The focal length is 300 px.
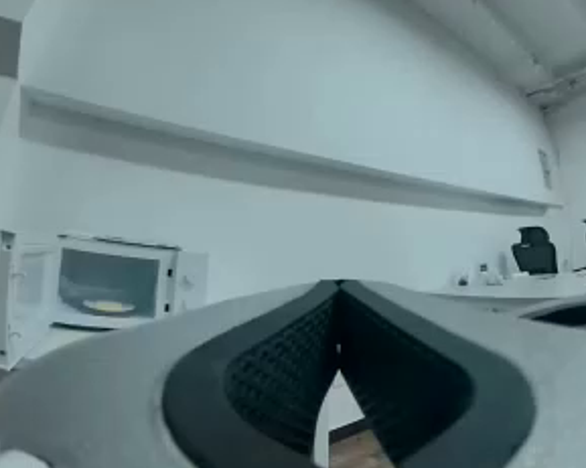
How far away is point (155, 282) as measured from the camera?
983 millimetres

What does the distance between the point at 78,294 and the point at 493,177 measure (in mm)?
2882

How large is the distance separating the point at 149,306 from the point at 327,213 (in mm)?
967

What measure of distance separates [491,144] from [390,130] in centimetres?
141.9

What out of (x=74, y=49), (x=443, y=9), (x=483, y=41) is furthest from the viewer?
(x=483, y=41)

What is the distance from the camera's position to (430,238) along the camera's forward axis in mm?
2043

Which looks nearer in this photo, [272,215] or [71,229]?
[71,229]

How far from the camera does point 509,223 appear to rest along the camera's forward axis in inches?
106.22

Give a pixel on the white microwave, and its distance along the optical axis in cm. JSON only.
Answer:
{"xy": [104, 284], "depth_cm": 107.8}

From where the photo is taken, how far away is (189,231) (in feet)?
4.284

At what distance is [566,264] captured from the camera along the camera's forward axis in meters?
3.321

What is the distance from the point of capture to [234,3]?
1.218 meters

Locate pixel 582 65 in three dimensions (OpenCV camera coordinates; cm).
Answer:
(378.1, -193.3, 247.7)

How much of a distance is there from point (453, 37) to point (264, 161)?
237.5 cm

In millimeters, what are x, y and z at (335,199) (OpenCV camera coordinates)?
(230, -183, 1669)

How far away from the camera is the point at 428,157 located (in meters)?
1.865

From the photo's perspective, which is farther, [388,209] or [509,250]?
[509,250]

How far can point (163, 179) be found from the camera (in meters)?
1.254
